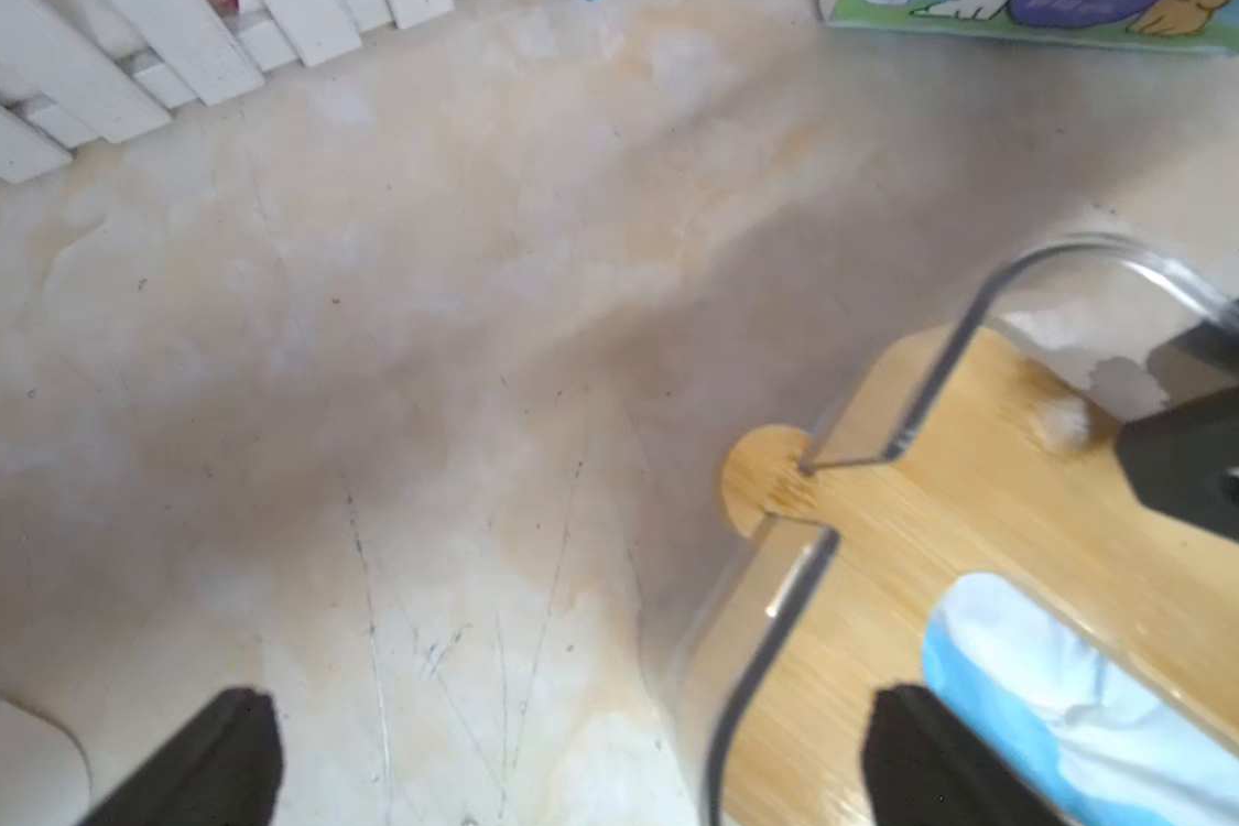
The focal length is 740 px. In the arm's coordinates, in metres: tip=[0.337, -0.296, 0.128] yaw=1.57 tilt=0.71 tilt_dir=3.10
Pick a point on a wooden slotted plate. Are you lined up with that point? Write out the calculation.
Wooden slotted plate: pixel (1017, 506)
Spot straight below the gripper: (553, 612)
Offset right in the picture ≈ 0.089 m
Offset up in the picture ≈ 0.026 m
Picture right, in the arm's axes = (cos(yaw), sin(yaw)) = (cos(1.57), sin(1.57)) = (0.001, 1.000)
Picture up, in the arm's axes = (-sin(yaw), cos(yaw)) = (-1.000, 0.001)
Move = offset right * picture right + offset up * picture up = 0.089 * (0.001, 1.000) + 0.026 * (-1.000, 0.001) = (-0.026, 0.089) m
Target = tip + move = (0.337, -0.296) + (-0.026, 0.089) = (0.311, -0.207) m
Distance to move = sqrt((-0.026)^2 + 0.089^2) = 0.093 m
Lined up (within 0.02 m)? 0.093 >= 0.02, so no
